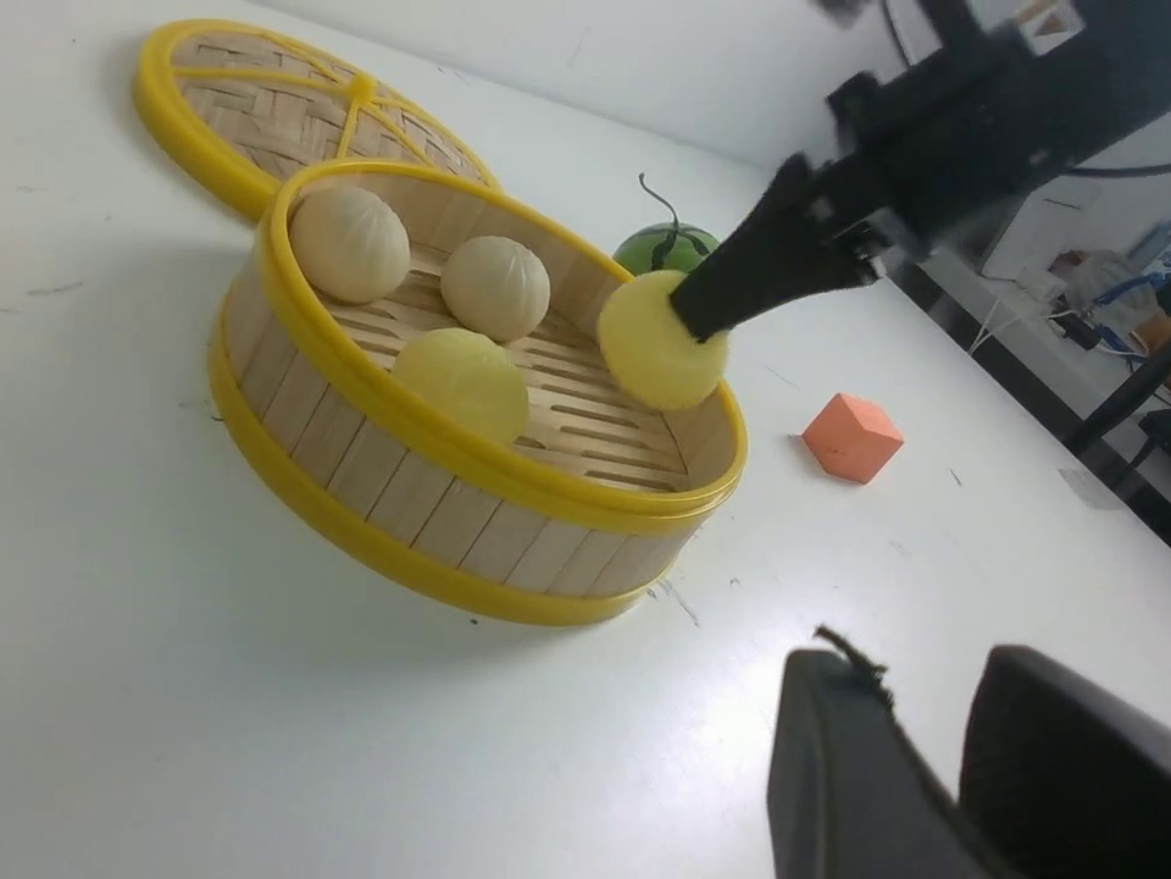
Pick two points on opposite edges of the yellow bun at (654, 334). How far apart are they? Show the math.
Actual span ≈ 6.0 cm
Edge pixels: (622, 286), (700, 402)
Span in pixels = sqrt((700 - 622)^2 + (402 - 286)^2) = 140 px
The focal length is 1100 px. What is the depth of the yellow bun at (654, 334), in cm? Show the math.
Depth = focal length * actual span / span in pixels = 1100 * 6.0 / 140 = 47.1 cm
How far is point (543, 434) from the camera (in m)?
0.46
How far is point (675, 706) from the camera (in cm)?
41.3
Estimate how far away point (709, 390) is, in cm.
46.7
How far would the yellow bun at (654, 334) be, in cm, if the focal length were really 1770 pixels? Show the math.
Depth = focal length * actual span / span in pixels = 1770 * 6.0 / 140 = 75.9 cm
